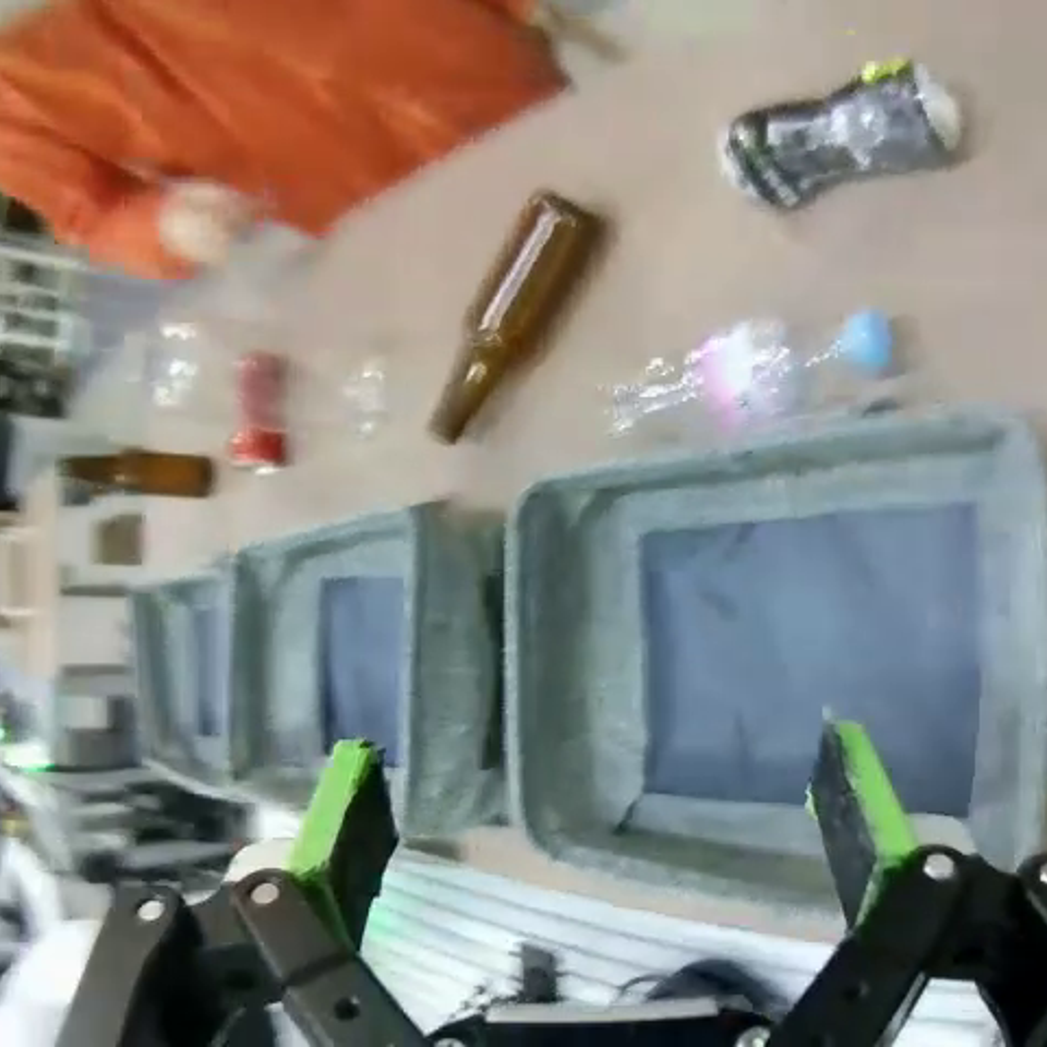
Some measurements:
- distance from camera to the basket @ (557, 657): 47.4cm
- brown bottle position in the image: (515, 310)
